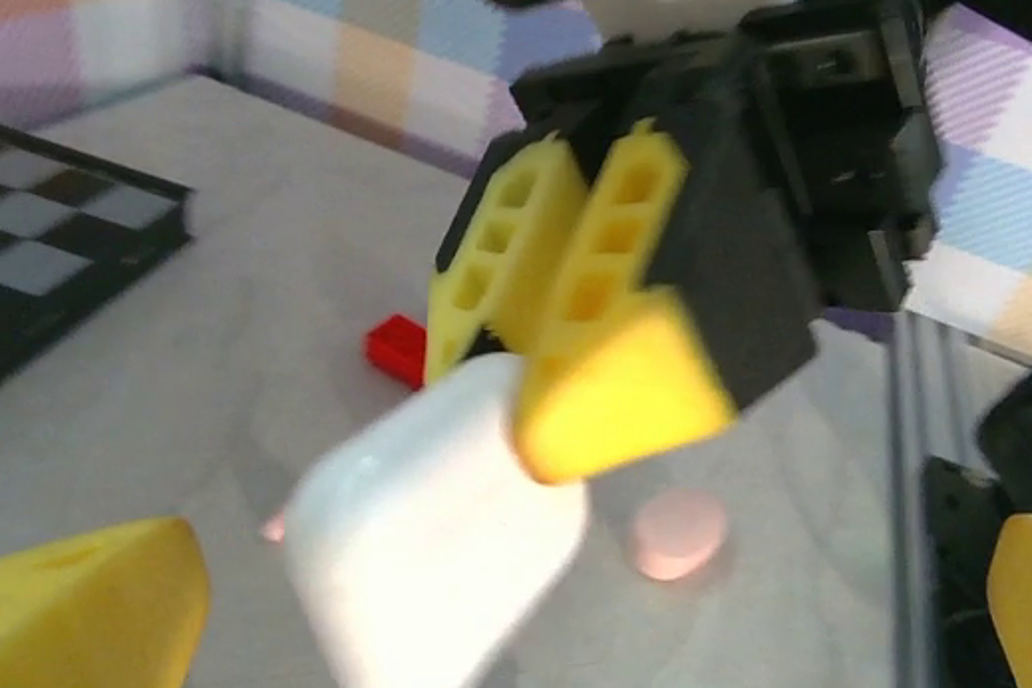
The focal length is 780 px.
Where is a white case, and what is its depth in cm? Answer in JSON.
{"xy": [424, 541], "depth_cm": 11.3}
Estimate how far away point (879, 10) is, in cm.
14.2
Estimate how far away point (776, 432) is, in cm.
54.8
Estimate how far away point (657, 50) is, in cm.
16.8
